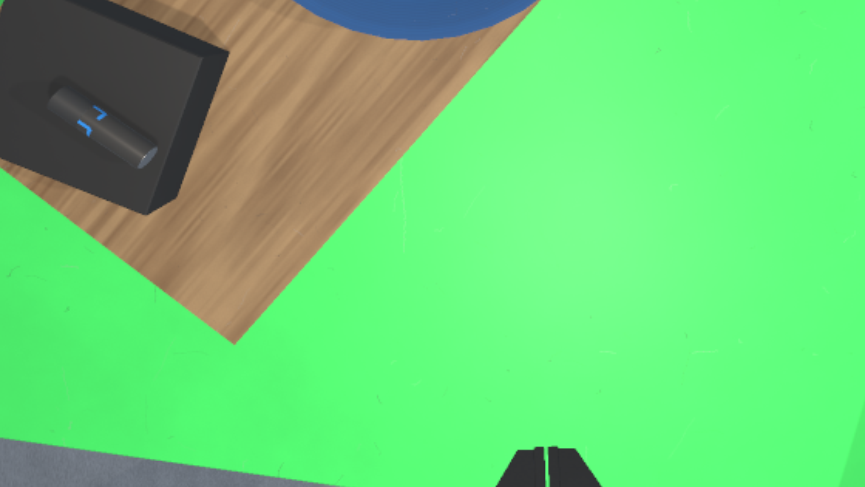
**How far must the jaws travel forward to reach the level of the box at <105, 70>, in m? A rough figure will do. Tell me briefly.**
The box: 0.21 m.

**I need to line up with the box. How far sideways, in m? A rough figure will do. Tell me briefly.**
Maybe 0.21 m to the left.

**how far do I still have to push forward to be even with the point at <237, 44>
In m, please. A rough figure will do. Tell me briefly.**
Something like 0.25 m.

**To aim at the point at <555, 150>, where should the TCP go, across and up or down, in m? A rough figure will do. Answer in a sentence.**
The offset is 0.01 m to the right and 0.02 m up.

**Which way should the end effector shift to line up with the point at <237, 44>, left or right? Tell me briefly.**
Hmm, left.

